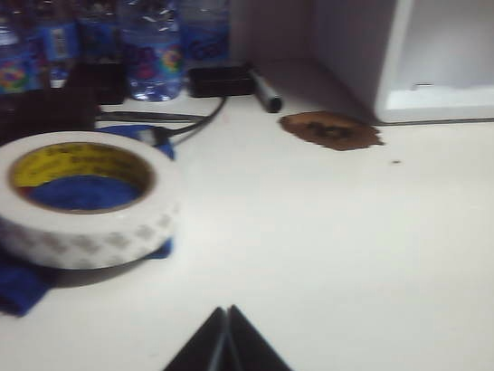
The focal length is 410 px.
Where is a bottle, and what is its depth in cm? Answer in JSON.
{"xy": [149, 24], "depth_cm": 42.4}
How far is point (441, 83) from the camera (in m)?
0.443
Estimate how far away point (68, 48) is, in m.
0.520
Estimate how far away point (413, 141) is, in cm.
38.7
